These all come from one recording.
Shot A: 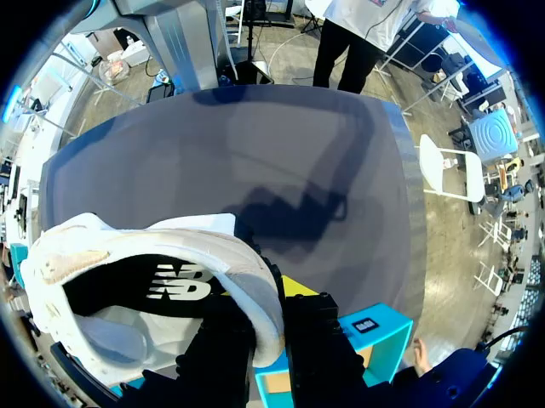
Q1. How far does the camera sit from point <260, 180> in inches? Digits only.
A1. 15.4

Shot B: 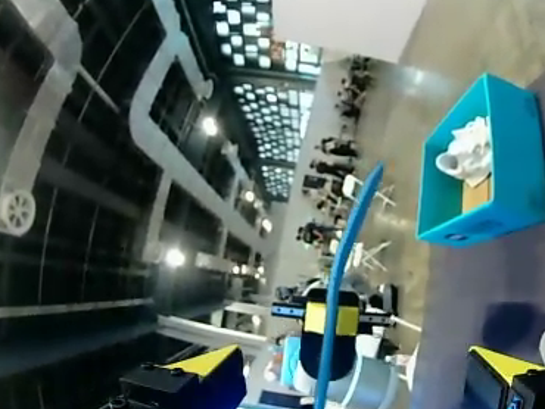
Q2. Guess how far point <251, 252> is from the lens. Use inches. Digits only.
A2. 318.8

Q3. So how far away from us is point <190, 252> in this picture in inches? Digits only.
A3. 310.3

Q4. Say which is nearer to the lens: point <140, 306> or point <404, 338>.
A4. point <404, 338>

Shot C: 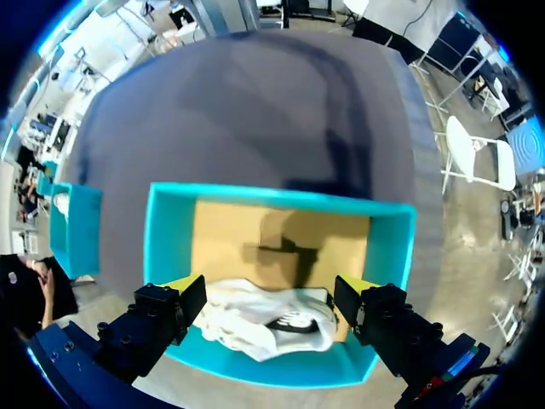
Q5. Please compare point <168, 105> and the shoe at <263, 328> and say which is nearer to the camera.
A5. shoe at <263, 328>

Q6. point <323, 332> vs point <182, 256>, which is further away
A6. point <182, 256>

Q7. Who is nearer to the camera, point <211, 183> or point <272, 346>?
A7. point <272, 346>

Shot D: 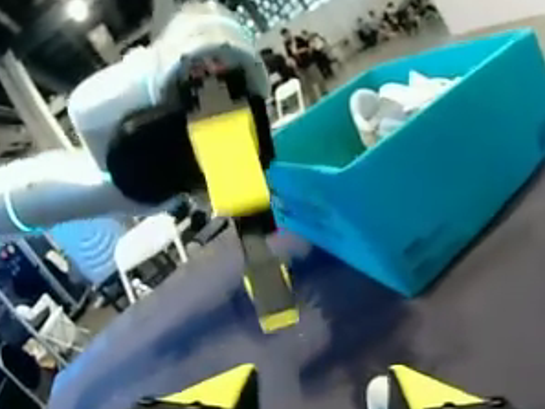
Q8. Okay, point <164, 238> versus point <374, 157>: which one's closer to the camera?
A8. point <374, 157>

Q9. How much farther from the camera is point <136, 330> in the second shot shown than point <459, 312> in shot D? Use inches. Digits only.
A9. 228.2

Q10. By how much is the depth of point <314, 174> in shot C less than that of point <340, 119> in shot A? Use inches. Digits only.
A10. 3.5

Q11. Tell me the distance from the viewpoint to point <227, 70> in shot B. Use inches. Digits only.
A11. 311.1

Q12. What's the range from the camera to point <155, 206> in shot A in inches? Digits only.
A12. 14.2

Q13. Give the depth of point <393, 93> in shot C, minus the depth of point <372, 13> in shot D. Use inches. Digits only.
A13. -239.5

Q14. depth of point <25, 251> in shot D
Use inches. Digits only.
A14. 165.2

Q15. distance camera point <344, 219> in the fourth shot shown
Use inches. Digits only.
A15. 13.3

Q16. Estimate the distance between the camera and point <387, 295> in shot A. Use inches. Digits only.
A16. 15.9

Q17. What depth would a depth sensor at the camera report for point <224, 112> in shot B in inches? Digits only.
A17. 324.0

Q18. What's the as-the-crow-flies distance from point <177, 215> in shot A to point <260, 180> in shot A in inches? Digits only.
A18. 8.0

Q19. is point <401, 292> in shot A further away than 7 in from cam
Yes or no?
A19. Yes.

